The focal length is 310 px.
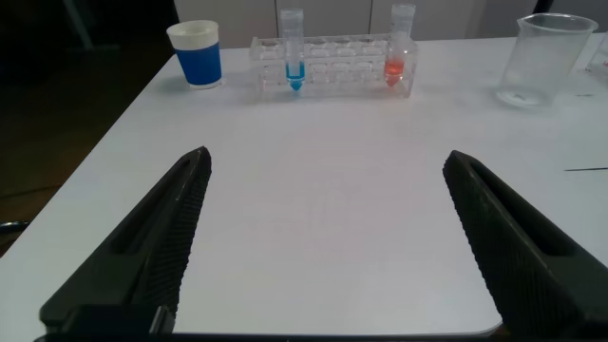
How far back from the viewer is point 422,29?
3.819ft

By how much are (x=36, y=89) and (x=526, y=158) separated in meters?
3.038

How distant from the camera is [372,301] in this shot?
23.0 centimetres

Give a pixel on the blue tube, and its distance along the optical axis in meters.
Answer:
[293, 57], 0.430 meters

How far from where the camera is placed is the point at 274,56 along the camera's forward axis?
43.8cm

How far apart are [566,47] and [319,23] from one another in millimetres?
1056

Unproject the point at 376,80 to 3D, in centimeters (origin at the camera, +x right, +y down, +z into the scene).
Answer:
(11.6, -13.4, 45.7)

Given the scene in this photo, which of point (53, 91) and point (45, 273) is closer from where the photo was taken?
point (45, 273)

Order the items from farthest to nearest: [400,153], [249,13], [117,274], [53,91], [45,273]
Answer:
[53,91], [249,13], [400,153], [45,273], [117,274]

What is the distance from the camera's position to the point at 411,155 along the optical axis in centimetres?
35.9

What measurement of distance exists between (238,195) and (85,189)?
0.569ft

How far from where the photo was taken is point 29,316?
0.230 metres

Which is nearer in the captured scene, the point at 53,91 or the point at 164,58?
the point at 53,91

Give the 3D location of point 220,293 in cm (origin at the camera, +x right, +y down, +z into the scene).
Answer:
(-6.1, 9.6, 24.0)

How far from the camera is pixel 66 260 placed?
267mm

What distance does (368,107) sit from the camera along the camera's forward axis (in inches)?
17.42

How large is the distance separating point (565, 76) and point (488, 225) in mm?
456

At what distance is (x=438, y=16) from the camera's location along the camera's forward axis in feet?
3.616
